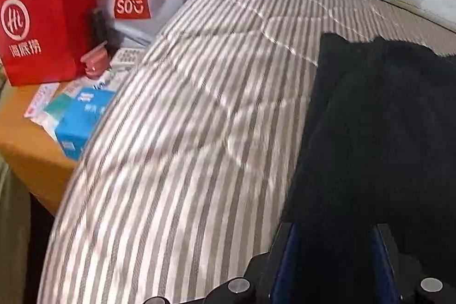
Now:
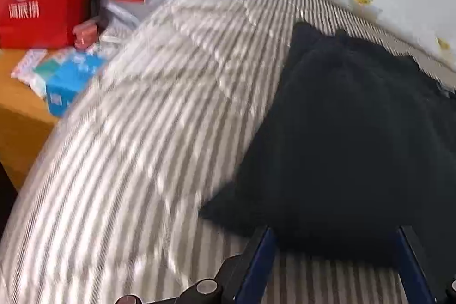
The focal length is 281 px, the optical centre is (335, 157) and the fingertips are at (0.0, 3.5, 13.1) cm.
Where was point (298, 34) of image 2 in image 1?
[326, 50]
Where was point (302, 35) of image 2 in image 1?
[331, 49]
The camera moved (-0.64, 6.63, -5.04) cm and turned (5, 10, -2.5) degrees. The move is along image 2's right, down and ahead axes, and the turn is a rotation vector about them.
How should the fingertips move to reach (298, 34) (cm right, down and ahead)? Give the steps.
Match in image 1: (326, 50)
Lens distortion: too large to triangulate
Depth by eye ≈ 30.3 cm
Right of the camera ≈ -4.3 cm
Down from the camera ≈ -14.2 cm
Offset = (right, down, depth) - fingertips = (-4.3, -14.2, 30.3) - (0.0, 3.5, 13.1) = (-4.3, -17.7, 17.2) cm
Between the fingers? no
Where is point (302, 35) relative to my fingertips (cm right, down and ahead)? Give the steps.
Match in image 1: (331, 49)
Lens distortion: too large to triangulate
Depth by eye ≈ 30.1 cm
Right of the camera ≈ -3.8 cm
Down from the camera ≈ -14.1 cm
Offset = (right, down, depth) - fingertips = (-3.8, -14.1, 30.1) - (0.0, 3.5, 13.1) = (-3.8, -17.6, 17.0) cm
Between the fingers? no
